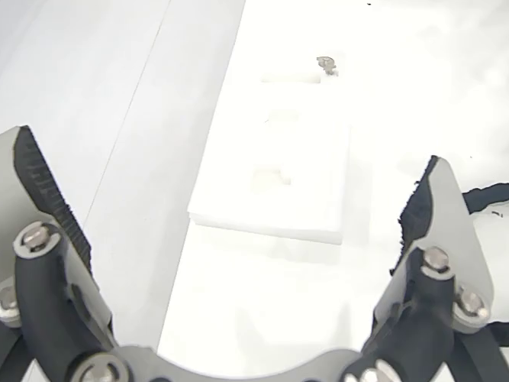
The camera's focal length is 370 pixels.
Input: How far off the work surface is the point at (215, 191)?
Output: Roughly 3.4 cm.
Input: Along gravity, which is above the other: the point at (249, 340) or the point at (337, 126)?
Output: The point at (337, 126).
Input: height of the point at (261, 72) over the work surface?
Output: Roughly 2.9 cm.
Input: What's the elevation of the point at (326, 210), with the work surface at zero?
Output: Roughly 3.4 cm.
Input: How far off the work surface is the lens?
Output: Roughly 46.1 cm.
